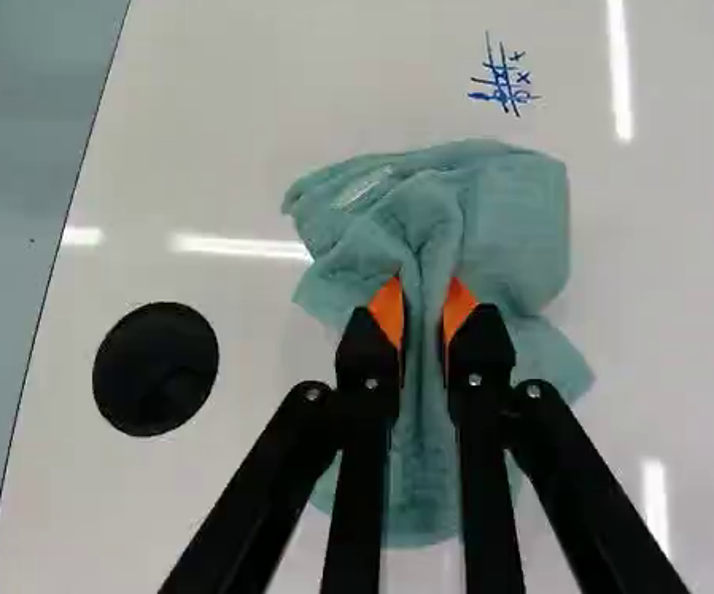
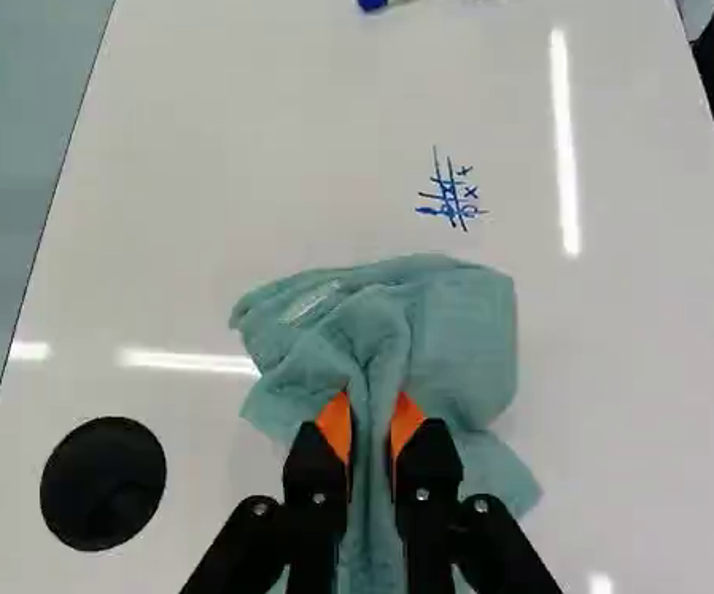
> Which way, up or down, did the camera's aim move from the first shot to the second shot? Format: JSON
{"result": "up"}
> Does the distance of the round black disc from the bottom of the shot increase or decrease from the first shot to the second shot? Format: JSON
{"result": "decrease"}
